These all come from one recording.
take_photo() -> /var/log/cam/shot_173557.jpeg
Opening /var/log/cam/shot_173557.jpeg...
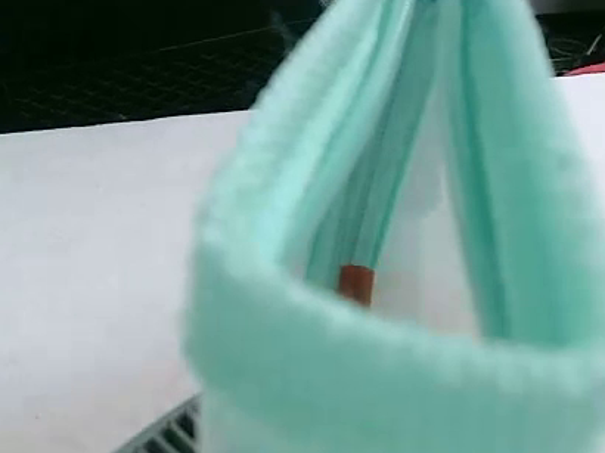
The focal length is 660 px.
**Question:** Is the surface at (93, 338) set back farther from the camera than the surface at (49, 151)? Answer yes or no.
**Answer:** No.

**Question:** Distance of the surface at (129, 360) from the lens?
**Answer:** Approximately 29.8 centimetres.

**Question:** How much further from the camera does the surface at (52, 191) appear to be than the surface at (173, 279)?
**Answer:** Approximately 5.1 centimetres.

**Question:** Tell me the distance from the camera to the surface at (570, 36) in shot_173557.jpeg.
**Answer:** Approximately 195.2 centimetres.

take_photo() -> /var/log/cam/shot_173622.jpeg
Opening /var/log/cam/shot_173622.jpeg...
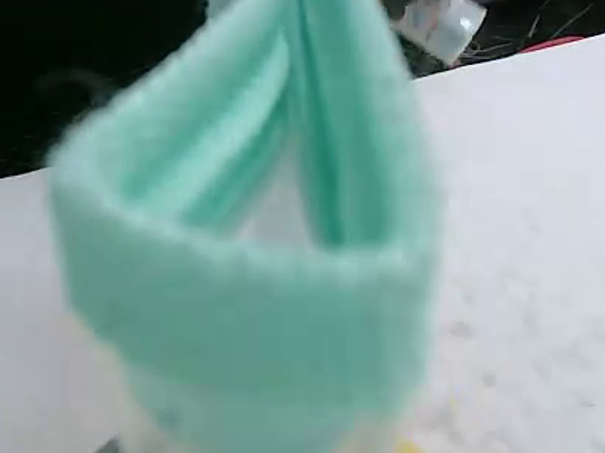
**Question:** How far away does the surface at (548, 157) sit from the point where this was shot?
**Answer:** Approximately 46.0 centimetres.

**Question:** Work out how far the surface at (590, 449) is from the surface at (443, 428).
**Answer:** Approximately 5.8 centimetres.

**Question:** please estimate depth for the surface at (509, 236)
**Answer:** Approximately 38.8 centimetres.

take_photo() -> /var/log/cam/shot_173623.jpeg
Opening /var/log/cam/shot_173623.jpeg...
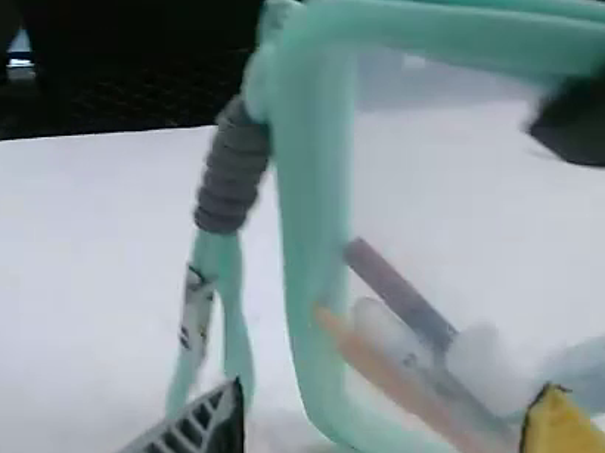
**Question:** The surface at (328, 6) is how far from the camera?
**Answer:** Approximately 14.1 centimetres.

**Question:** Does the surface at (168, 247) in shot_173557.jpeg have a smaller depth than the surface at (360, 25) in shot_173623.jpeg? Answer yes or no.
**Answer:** No.

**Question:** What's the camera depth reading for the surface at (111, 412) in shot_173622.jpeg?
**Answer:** Approximately 28.9 centimetres.

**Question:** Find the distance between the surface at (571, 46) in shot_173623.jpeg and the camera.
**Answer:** Approximately 13.0 centimetres.

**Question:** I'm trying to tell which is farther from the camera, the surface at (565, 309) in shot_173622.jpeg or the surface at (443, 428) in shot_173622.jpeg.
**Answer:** The surface at (565, 309) in shot_173622.jpeg.

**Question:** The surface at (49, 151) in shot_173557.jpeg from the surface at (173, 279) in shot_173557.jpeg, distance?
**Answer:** Approximately 14.6 centimetres.

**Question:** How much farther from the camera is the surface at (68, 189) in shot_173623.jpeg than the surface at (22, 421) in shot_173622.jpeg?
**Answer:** 14.0 centimetres.

